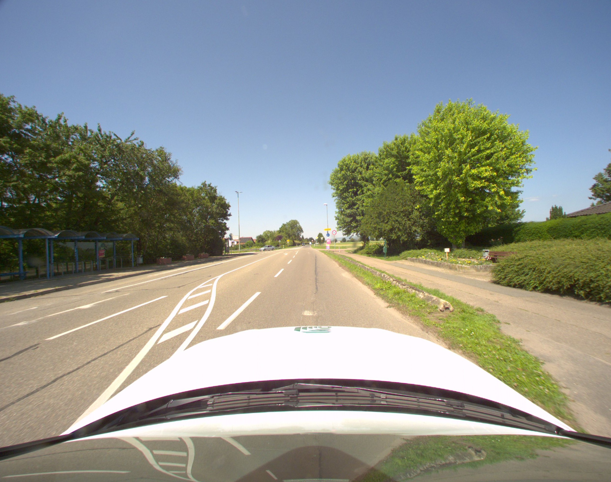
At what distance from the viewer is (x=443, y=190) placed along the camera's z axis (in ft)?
59.7

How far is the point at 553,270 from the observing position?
6.21 metres

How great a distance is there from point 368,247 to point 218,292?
2425cm

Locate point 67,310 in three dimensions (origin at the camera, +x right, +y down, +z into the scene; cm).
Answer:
(-644, 185, 607)

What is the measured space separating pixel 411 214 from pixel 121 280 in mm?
23528

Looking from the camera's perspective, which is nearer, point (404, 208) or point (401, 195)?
point (404, 208)

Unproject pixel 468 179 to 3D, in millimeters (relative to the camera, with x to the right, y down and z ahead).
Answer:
(11419, -4255, 16440)

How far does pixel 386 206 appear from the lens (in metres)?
21.3

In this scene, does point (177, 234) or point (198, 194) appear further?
point (198, 194)

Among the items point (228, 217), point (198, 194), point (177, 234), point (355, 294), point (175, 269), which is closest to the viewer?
point (355, 294)

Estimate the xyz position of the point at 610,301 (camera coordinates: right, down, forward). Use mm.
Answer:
(6690, 1351, 5078)

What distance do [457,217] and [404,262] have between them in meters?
5.90

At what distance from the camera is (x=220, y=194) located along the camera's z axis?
33.5 m

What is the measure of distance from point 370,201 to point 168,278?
21.0 meters

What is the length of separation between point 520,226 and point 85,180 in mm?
31136

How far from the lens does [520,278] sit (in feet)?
23.6

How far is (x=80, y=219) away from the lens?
1690 centimetres

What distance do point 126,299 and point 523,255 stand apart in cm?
1250

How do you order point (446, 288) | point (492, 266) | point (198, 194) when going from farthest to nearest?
point (198, 194) > point (492, 266) > point (446, 288)

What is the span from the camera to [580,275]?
5.56m

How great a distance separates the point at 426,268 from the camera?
12391mm

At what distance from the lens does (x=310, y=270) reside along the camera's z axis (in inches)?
468

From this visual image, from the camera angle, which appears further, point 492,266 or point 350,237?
point 350,237
